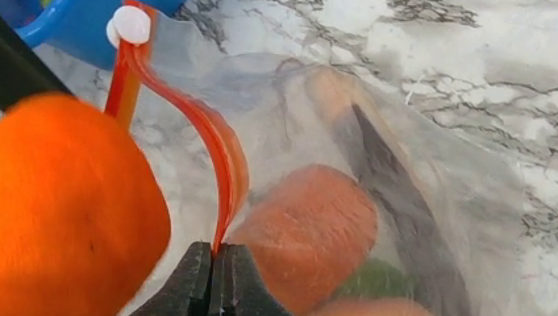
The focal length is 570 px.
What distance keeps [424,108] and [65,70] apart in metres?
0.352

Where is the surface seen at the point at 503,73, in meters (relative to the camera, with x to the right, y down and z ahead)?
(0.154, -0.058, 0.406)

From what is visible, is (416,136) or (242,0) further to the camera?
(242,0)

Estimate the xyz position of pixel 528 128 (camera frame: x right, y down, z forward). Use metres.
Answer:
(0.164, -0.019, 0.388)

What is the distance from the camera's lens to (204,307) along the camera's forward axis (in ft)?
0.346

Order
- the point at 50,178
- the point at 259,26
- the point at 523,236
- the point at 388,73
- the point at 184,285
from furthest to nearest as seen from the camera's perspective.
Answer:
the point at 259,26 → the point at 388,73 → the point at 523,236 → the point at 50,178 → the point at 184,285

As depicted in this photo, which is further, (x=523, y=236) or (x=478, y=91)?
(x=478, y=91)

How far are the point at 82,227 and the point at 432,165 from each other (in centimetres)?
31.1

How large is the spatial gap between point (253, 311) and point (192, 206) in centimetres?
37.3

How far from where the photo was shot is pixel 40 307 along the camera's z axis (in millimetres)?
126

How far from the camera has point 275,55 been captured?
0.476 meters

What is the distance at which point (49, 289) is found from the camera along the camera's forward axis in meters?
0.126

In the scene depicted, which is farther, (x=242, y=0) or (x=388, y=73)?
(x=242, y=0)

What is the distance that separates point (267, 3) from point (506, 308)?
0.305 m

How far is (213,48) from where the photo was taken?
0.503 m

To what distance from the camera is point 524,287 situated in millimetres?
359

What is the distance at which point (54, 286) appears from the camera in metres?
0.127

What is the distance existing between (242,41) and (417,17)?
0.145 meters

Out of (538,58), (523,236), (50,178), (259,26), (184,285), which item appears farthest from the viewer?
(259,26)

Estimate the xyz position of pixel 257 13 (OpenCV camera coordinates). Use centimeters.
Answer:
(-2.0, -12.4, 49.8)

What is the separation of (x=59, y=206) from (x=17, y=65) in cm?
5.8

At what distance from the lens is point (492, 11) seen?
42.3cm

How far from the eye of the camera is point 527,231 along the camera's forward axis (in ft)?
1.210
